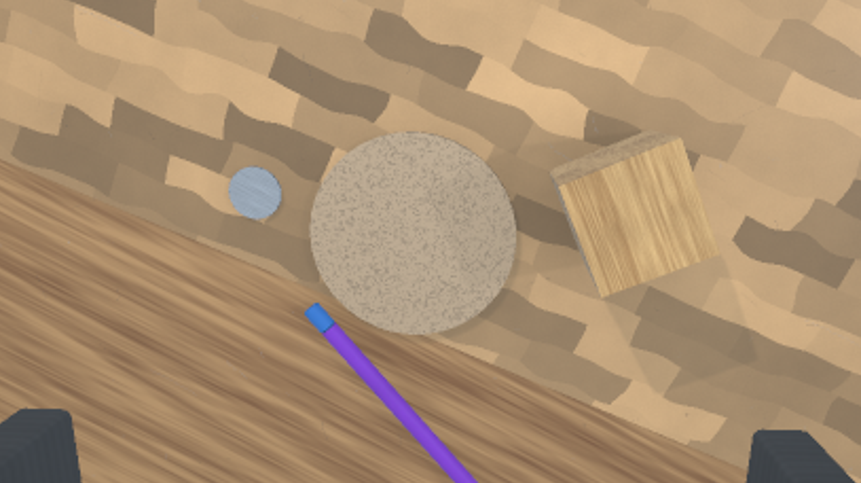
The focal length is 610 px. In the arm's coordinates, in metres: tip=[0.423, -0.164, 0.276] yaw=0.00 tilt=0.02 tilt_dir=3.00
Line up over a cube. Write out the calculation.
Cube: pixel (635, 210)
Going straight down, the gripper lands at: (468, 211)
Error right in the image: about 0.066 m
Error up in the image: about 0.010 m
Image right, in the arm's axes = (cos(yaw), sin(yaw)) = (cos(0.00), sin(0.00)) = (1.000, 0.000)
Image up, in the arm's axes = (-sin(yaw), cos(yaw)) = (0.000, 1.000)
Move = error right * image right + error up * image up = 0.066 * (1.000, 0.000) + 0.010 * (0.000, 1.000) = (0.066, 0.010) m
New position = tip + move = (0.423, -0.164) + (0.066, 0.010) = (0.489, -0.154) m
Distance to move = sqrt(0.066^2 + 0.010^2) = 0.067 m
Already lined up (within 0.02 m)? 0.067 >= 0.02, so no
